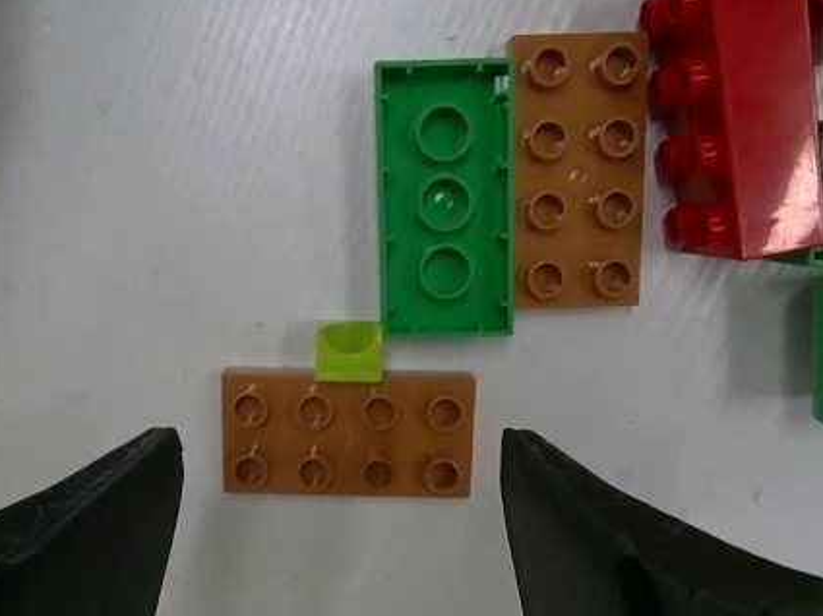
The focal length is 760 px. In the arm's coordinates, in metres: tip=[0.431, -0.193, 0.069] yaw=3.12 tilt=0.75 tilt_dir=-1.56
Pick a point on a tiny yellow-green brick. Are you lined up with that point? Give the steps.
Tiny yellow-green brick: pixel (353, 347)
Going straight down, the gripper lands at: (348, 405)
Offset right in the image ≈ 0.002 m
Offset up in the image ≈ 0.015 m
Image right, in the arm's axes = (cos(yaw), sin(yaw)) = (cos(3.12), sin(3.12)) = (-1.000, 0.022)
Image up, in the arm's axes = (-sin(yaw), cos(yaw)) = (-0.022, -1.000)
Move = offset right × image right + offset up × image up = 0.002 × (-1.000, 0.022) + 0.015 × (-0.022, -1.000) = (-0.002, -0.015) m
New position = tip + move = (0.431, -0.193) + (-0.002, -0.015) = (0.429, -0.208) m
Distance to move = √((-0.002)² + (-0.015)²) = 0.015 m
Lined up (within 0.02 m)? 0.015 < 0.02, so yes
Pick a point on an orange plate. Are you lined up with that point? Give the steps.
Orange plate: pixel (349, 432)
Going straight down, the gripper lands at: (348, 405)
Offset right in the image ≈ 0.000 m
Offset up in the image ≈ -0.007 m
Image right, in the arm's axes = (cos(yaw), sin(yaw)) = (cos(3.12), sin(3.12)) = (-1.000, 0.022)
Image up, in the arm's axes = (-sin(yaw), cos(yaw)) = (-0.022, -1.000)
Move = offset right × image right + offset up × image up = 0.000 × (-1.000, 0.022) + (-0.007) × (-0.022, -1.000) = (0.000, 0.007) m
New position = tip + move = (0.431, -0.193) + (0.000, 0.007) = (0.431, -0.186) m
Distance to move = √(0.000² + 0.007²) = 0.007 m
Lined up (within 0.02 m)? 0.007 < 0.02, so yes
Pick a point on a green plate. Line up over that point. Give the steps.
Green plate: pixel (444, 198)
Going straight down, the gripper lands at: (348, 405)
Offset right in the image ≈ 0.023 m
Offset up in the image ≈ 0.050 m
Image right, in the arm's axes = (cos(yaw), sin(yaw)) = (cos(3.12), sin(3.12)) = (-1.000, 0.022)
Image up, in the arm's axes = (-sin(yaw), cos(yaw)) = (-0.022, -1.000)
Move = offset right × image right + offset up × image up = 0.023 × (-1.000, 0.022) + 0.050 × (-0.022, -1.000) = (-0.024, -0.049) m
New position = tip + move = (0.431, -0.193) + (-0.024, -0.049) = (0.407, -0.242) m
Distance to move = √((-0.024)² + (-0.049)²) = 0.055 m
Already lined up (within 0.02 m)? 0.055 ≥ 0.02, so no
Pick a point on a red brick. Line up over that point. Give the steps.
Red brick: pixel (742, 92)
Going straight down, the gripper lands at: (348, 405)
Offset right in the image ≈ 0.083 m
Offset up in the image ≈ 0.070 m
Image right, in the arm's axes = (cos(yaw), sin(yaw)) = (cos(3.12), sin(3.12)) = (-1.000, 0.022)
Image up, in the arm's axes = (-sin(yaw), cos(yaw)) = (-0.022, -1.000)
Move = offset right × image right + offset up × image up = 0.083 × (-1.000, 0.022) + 0.070 × (-0.022, -1.000) = (-0.085, -0.068) m
New position = tip + move = (0.431, -0.193) + (-0.085, -0.068) = (0.346, -0.261) m
Distance to move = √((-0.085)² + (-0.068)²) = 0.109 m
Already lined up (within 0.02 m)? 0.109 ≥ 0.02, so no
